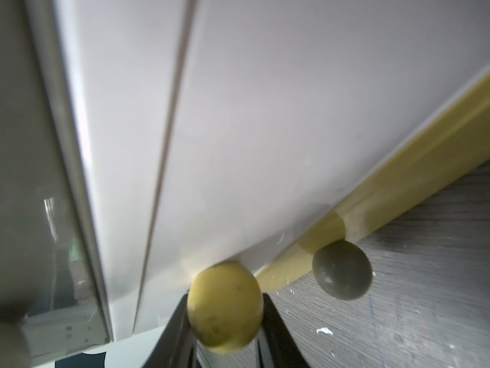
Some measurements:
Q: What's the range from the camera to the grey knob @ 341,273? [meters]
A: Roughly 0.10 meters from the viewpoint.
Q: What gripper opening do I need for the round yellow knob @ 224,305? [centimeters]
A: My estimate is 3 centimeters.
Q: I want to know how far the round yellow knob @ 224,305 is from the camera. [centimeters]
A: Depth: 7 centimeters.
